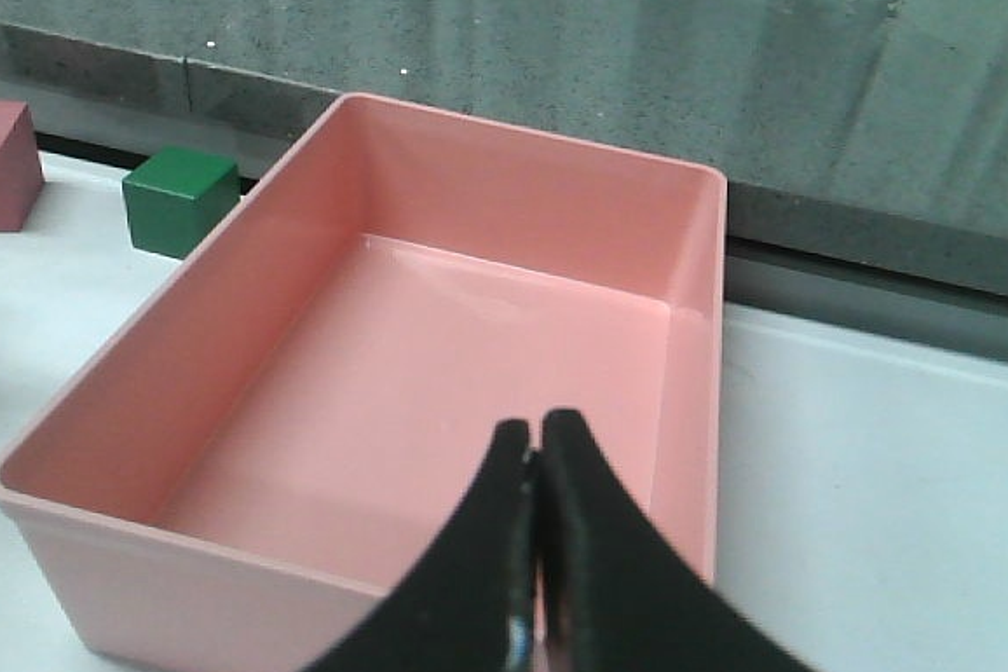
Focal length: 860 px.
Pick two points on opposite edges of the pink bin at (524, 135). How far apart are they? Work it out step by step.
Physical size ≈ 25.2 cm
Edge pixels: (71, 382), (720, 401)
Size in the image = √((720 - 71)² + (401 - 382)²) = 649 px
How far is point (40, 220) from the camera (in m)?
0.56
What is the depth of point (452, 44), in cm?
63.6
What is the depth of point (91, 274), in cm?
52.0
